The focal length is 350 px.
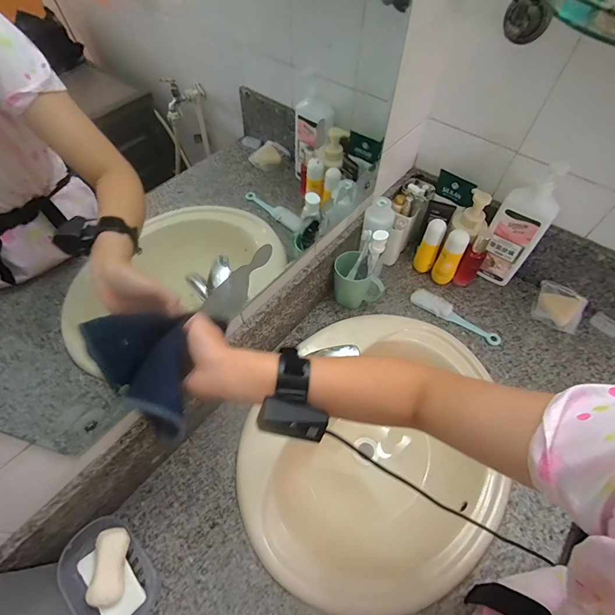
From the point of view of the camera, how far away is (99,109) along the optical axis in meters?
1.162

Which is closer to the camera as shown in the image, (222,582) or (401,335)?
(222,582)

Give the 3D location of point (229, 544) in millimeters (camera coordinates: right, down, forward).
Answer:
(-124, 374, 551)

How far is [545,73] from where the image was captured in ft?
1.902

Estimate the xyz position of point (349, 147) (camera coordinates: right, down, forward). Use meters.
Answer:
(0.104, -0.396, 0.862)

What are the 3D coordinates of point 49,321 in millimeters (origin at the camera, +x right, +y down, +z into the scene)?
(-564, 30, 763)

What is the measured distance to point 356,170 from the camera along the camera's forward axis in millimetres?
851

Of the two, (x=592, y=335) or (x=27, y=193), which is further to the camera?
(x=592, y=335)

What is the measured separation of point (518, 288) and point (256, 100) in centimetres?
86.5

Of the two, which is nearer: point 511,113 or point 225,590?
point 225,590

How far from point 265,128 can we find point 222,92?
0.186m

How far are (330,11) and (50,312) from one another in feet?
2.917

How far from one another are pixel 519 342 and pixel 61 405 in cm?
93.8

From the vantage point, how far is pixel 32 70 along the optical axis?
1.674 ft

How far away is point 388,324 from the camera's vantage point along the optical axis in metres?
0.759

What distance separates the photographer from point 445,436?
346 mm

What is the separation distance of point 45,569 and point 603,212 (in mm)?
1102

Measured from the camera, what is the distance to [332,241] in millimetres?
721

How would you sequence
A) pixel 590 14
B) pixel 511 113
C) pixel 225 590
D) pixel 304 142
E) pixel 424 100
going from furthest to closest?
pixel 304 142, pixel 424 100, pixel 511 113, pixel 225 590, pixel 590 14

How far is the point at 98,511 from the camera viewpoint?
534 millimetres

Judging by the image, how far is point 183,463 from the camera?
0.616 meters

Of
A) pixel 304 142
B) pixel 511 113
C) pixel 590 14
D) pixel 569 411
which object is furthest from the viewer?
pixel 304 142

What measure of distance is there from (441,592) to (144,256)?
0.903m
